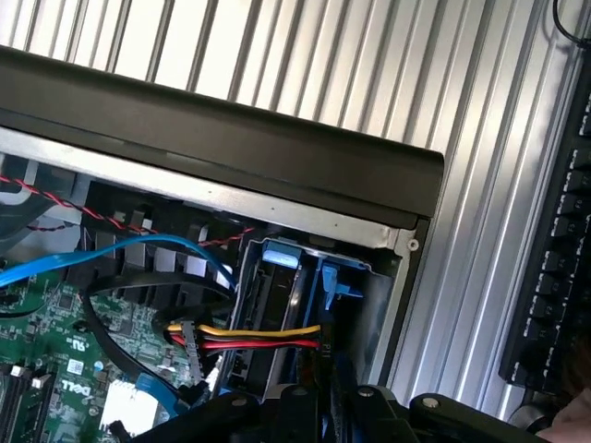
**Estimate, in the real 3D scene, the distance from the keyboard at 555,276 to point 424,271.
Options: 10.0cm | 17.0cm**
10.0cm

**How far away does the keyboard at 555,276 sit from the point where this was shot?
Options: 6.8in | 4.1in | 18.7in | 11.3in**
11.3in

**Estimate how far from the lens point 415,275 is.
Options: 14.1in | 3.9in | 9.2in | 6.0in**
6.0in

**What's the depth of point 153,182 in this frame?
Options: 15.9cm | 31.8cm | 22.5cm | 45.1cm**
15.9cm

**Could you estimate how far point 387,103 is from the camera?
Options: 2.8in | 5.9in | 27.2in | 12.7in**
12.7in

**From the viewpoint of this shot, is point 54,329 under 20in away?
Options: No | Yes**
Yes

